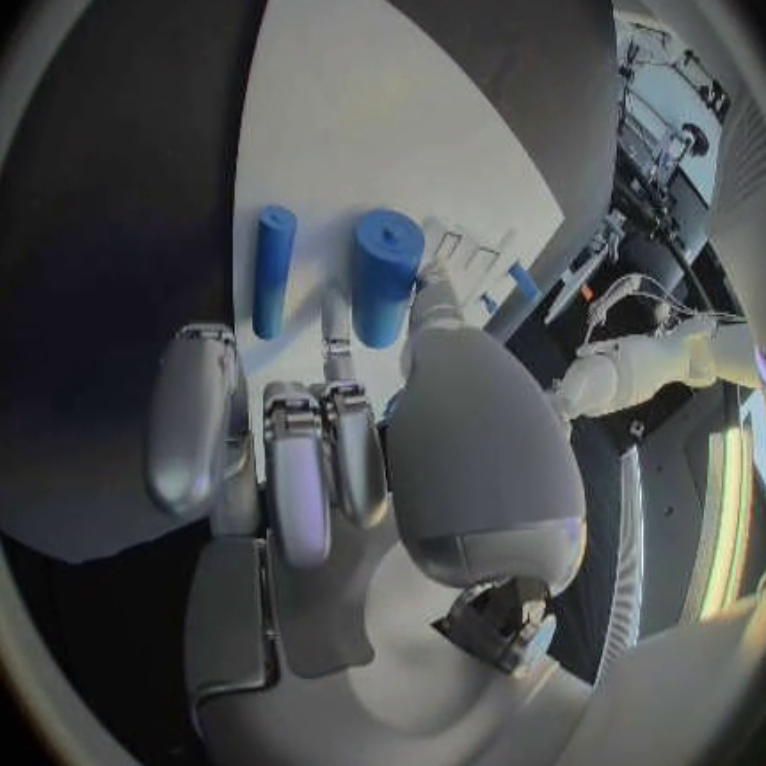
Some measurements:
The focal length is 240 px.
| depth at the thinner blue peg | 3.2 inches. |
